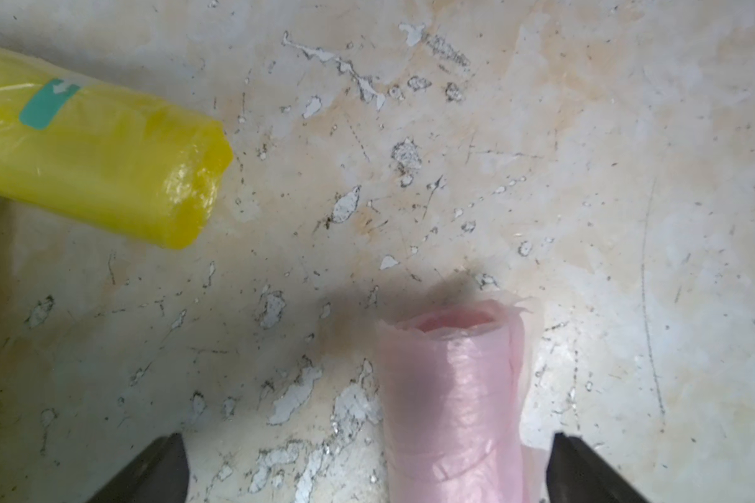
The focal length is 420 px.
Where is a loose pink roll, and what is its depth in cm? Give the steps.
Position in the image: (454, 428)
Edge pixels: (385, 457), (521, 443)
Size in pixels = √((521 - 385)² + (457 - 443)²) = 137 px
Actual size ≈ 4.7 cm
Distance = focal length × actual size / size in pixels = 420 × 4.7 / 137 = 14.4 cm
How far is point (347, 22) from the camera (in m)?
0.201
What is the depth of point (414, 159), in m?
0.196
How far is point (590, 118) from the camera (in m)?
0.203
